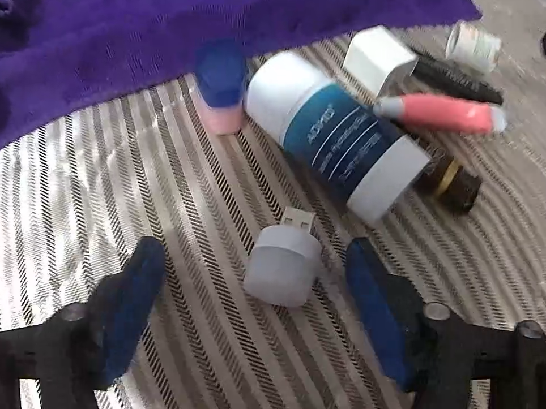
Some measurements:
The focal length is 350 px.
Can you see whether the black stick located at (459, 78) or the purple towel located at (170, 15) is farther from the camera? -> black stick
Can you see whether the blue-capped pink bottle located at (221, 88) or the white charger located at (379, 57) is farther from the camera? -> white charger
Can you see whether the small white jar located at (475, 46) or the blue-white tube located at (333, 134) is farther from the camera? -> small white jar
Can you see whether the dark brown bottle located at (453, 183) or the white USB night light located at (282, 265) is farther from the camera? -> dark brown bottle
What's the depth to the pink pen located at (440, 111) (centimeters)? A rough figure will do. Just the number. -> 15
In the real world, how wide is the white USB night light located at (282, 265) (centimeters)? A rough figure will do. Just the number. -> 2
